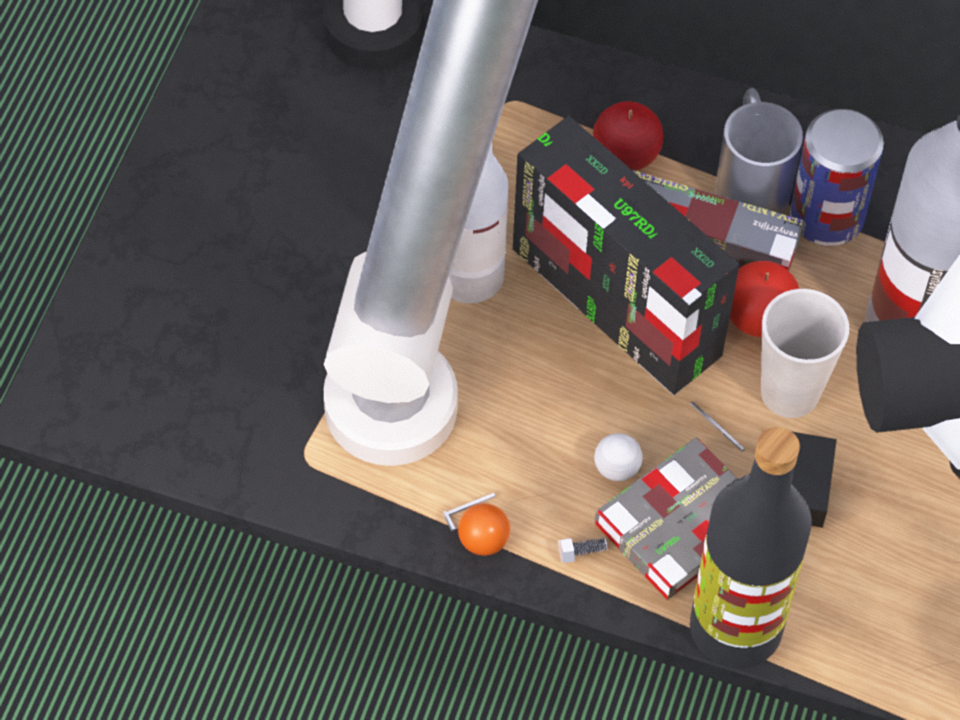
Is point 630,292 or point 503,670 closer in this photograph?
point 630,292

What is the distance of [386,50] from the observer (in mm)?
2417

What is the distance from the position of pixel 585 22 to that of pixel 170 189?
22.44 inches

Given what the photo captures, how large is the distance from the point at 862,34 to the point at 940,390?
2.973ft

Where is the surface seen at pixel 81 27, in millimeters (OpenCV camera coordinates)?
(-493, -412, 3295)

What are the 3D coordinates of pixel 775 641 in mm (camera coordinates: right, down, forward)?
(236, 225, 2124)

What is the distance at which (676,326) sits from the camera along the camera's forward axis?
218.3 cm

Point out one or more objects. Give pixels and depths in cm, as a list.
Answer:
- box (622, 254): 218.0 cm
- ball (618, 457): 219.5 cm

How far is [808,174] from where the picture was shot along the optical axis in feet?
7.48

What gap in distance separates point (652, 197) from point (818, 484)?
27.3cm

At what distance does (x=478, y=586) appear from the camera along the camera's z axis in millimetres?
2175

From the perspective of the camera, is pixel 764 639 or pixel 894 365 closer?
pixel 894 365

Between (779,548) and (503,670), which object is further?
(503,670)

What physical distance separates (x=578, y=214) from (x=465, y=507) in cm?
26.0

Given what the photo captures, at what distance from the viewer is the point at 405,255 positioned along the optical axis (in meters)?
1.99

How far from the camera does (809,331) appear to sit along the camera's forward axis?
223.5cm

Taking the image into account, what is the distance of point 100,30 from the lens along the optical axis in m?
3.29

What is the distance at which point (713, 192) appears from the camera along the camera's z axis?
237.8 centimetres
